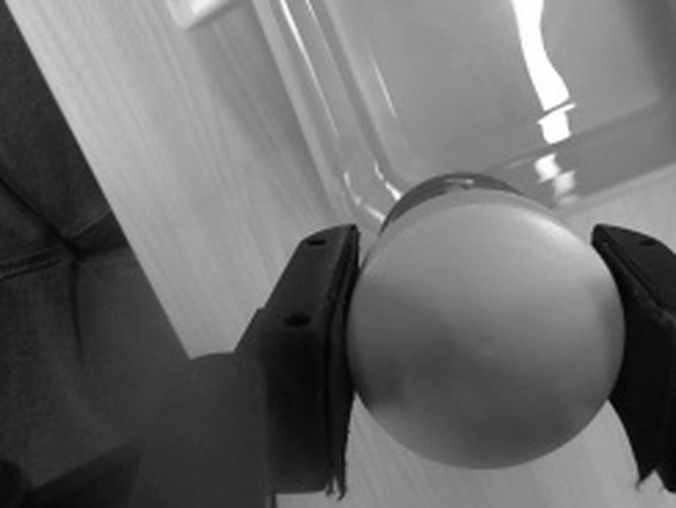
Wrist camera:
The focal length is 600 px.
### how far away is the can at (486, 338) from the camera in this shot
81 millimetres

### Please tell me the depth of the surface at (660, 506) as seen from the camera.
302 millimetres

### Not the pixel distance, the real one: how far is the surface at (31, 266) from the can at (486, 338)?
390 millimetres

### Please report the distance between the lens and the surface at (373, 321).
84 millimetres

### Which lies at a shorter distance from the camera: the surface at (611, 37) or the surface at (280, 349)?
the surface at (280, 349)

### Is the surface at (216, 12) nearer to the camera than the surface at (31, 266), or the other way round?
the surface at (216, 12)

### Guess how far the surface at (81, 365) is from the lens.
397 millimetres

